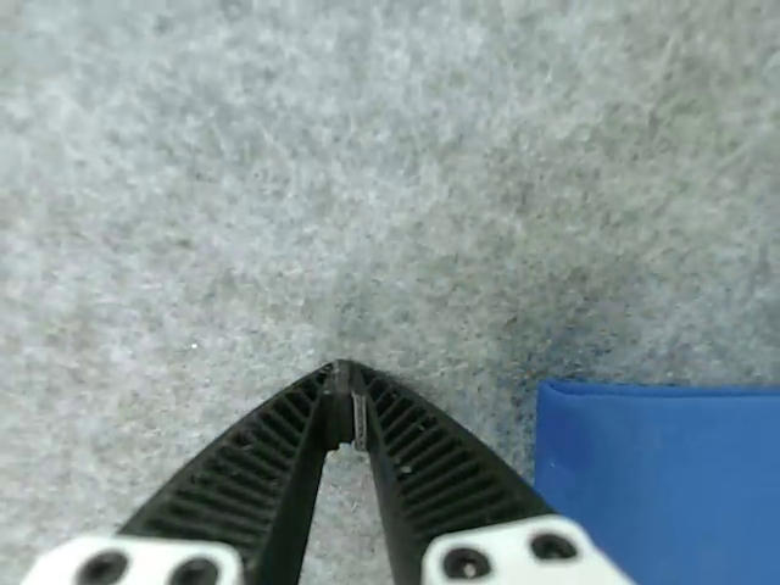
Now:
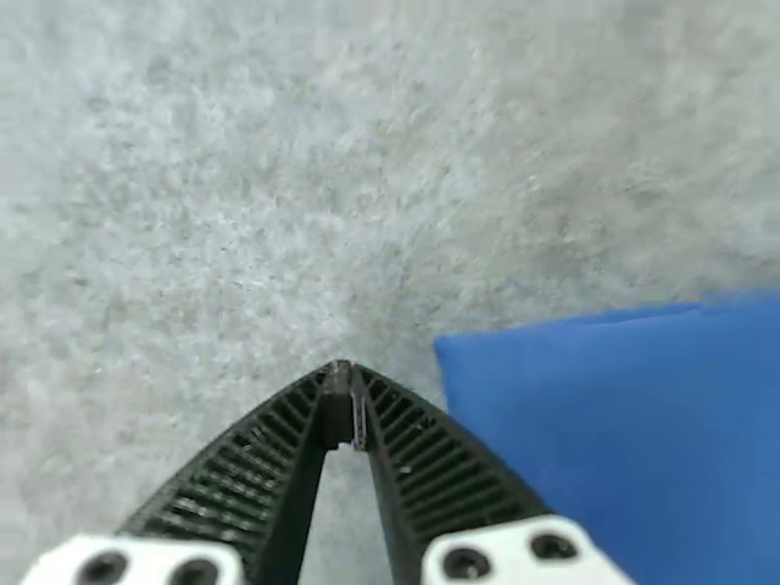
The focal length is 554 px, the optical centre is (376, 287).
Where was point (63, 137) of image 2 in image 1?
[180, 48]
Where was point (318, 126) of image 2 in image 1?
[535, 96]
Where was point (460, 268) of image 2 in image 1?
[652, 313]
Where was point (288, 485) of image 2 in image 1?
on the gripper
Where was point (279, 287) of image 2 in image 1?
[424, 293]
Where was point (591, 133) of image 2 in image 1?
out of view
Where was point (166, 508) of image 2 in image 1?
on the gripper
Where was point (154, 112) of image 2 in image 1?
[311, 35]
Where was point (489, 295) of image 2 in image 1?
[674, 349]
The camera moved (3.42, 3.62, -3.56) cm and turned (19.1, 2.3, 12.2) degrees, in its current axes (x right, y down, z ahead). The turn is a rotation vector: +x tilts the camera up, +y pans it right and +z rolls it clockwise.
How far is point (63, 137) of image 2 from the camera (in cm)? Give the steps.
Same point in image 1: (180, 48)
Lens distortion: small
Corrected for the turn = (180, 48) rotated by (-19.1, -2.3, -12.2) degrees = (144, 288)
Shift in y = 288 - 137 = 151 px
Pixels from centre = 288 - 287 = 1 px
Depth = (focal length * move down - pixels from centre * move ahead) / shift = (554 * 3.62 - 1 * (-3.56)) / 151 = (2005.48 - (-3.56)) / 151 = 2009.04 / 151 = 13.3 cm
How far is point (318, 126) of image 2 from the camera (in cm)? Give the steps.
Same point in image 1: (535, 96)
Lens distortion: small
Corrected for the turn = (535, 96) rotated by (-19.1, -2.3, -12.2) degrees = (480, 263)
Shift in x = 480 - 318 = 162 px
Pixels from centre = 480 - 376 = 104 px
Depth = (focal length * move right - pixels from centre * move ahead) / shift = (554 * 3.42 - 104 * (-3.56)) / 162 = (1894.68 - (-370.24)) / 162 = 2264.92 / 162 = 14.0 cm
